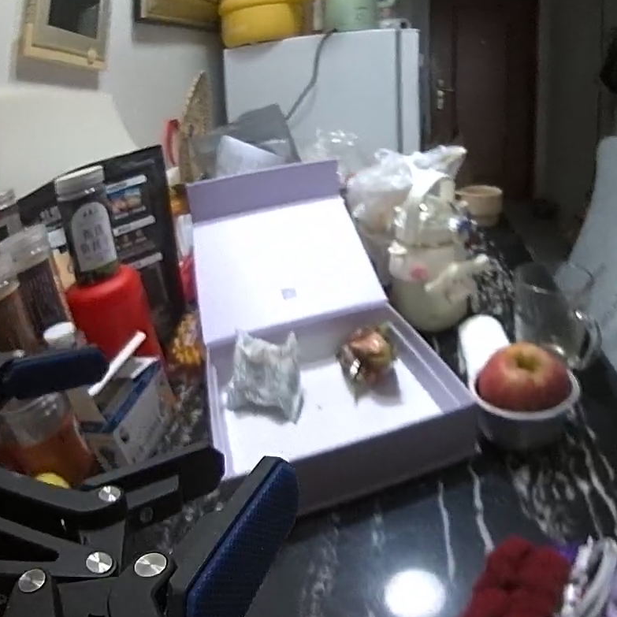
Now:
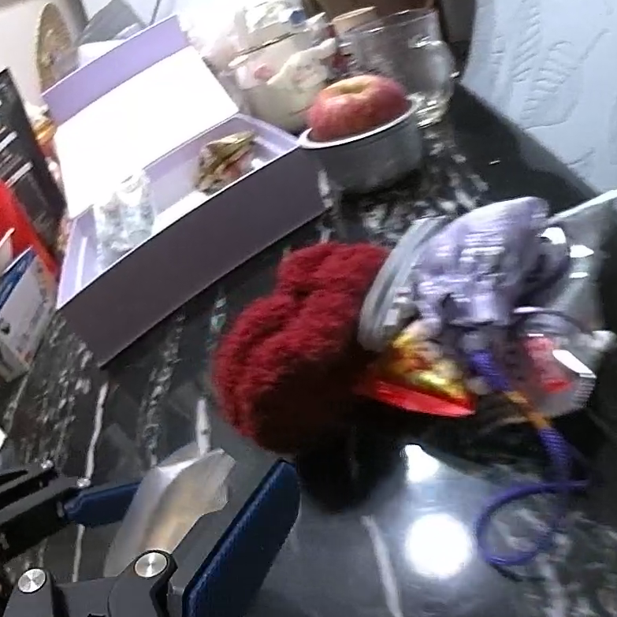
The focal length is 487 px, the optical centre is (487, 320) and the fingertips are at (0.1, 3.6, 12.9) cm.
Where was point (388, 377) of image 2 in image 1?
out of view
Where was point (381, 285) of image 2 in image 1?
[584, 605]
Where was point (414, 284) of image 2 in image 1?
[604, 609]
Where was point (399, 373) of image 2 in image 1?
out of view
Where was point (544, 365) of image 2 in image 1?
out of view
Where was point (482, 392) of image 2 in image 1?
out of view
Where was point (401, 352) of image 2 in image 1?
out of view
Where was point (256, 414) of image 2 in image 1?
out of view
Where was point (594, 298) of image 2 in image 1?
out of view
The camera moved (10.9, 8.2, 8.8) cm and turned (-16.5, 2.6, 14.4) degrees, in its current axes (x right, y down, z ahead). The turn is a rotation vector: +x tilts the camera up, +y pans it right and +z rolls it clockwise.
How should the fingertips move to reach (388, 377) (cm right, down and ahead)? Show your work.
Same point in image 1: out of view, so can't triangulate
Depth ≈ 19.2 cm
Right of the camera = (x − centre x) × depth / focal length = (388 − 487) × 19.2 / 487 = -3.9 cm
Down from the camera = (y − centre y) × depth / focal length = (377 − 320) × 19.2 / 487 = 2.2 cm
From the fingertips = (right, down, depth) − fingertips = (-3.9, 2.2, 19.2) − (0.1, 3.6, 12.9) = (-4.0, -1.4, 6.3) cm
If I closed now, would that point be between the fingertips? no
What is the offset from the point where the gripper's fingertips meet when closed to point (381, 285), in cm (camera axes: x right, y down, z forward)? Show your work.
Same point in image 1: (584, 605)
Lens distortion: too large to triangulate
Depth ≈ 18.0 cm
Right of the camera = (x − centre x) × depth / focal length = (381 − 487) × 18.0 / 487 = -3.9 cm
Down from the camera = (y − centre y) × depth / focal length = (285 − 320) × 18.0 / 487 = -1.3 cm
From the fingertips = (right, down, depth) − fingertips = (-3.9, -1.3, 18.0) − (0.1, 3.6, 12.9) = (-4.0, -4.9, 5.1) cm
If I closed now, would that point be between the fingertips? no
